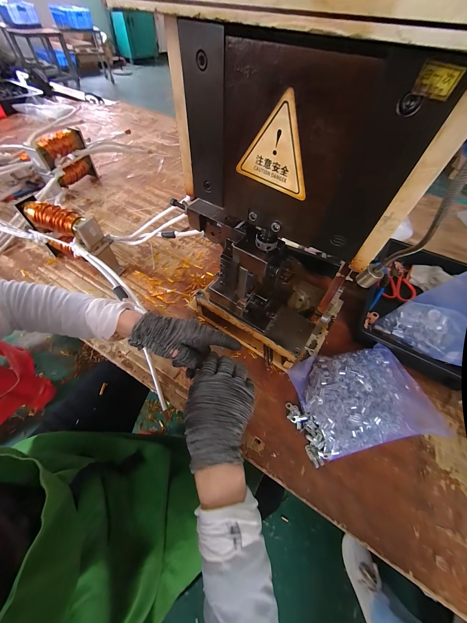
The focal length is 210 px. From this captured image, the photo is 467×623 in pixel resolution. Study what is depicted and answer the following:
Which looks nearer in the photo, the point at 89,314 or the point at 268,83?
the point at 268,83

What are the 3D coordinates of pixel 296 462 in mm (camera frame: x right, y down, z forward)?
(107, 257, 365)

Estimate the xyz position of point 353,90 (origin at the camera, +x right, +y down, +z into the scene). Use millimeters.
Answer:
(79, -145, 142)

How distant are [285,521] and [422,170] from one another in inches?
46.09

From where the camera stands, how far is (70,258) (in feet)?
1.919

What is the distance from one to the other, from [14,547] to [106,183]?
0.988 metres

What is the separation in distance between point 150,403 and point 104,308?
889mm

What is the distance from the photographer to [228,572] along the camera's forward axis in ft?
0.646

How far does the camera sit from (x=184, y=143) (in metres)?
0.241

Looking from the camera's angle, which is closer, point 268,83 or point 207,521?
point 268,83

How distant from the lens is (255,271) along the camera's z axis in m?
0.304

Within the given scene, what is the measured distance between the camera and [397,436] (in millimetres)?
376

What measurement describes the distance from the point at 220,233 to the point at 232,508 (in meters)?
0.359

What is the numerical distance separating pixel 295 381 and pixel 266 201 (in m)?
0.339

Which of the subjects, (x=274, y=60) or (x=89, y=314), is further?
(x=89, y=314)

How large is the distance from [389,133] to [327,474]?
1.458 ft

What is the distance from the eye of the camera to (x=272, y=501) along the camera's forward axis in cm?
50.9

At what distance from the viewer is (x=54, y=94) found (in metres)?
1.233

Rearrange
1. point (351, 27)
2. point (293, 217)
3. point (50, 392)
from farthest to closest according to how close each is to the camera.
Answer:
1. point (50, 392)
2. point (293, 217)
3. point (351, 27)

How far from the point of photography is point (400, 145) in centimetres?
15.0

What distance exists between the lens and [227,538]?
0.670 feet

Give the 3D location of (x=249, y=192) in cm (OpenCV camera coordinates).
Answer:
(1.7, -13.0, 23.6)

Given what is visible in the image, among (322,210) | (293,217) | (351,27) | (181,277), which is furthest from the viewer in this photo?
(181,277)
